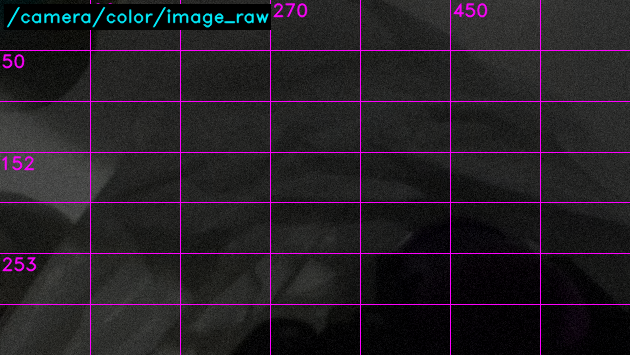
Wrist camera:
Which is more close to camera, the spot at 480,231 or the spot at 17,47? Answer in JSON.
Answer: {"value": "spot at 480,231"}
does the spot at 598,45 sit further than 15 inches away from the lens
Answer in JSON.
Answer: {"value": false}
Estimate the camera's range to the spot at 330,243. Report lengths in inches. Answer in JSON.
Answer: {"value_in": 7}
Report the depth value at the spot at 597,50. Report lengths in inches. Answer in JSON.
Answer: {"value_in": 7}
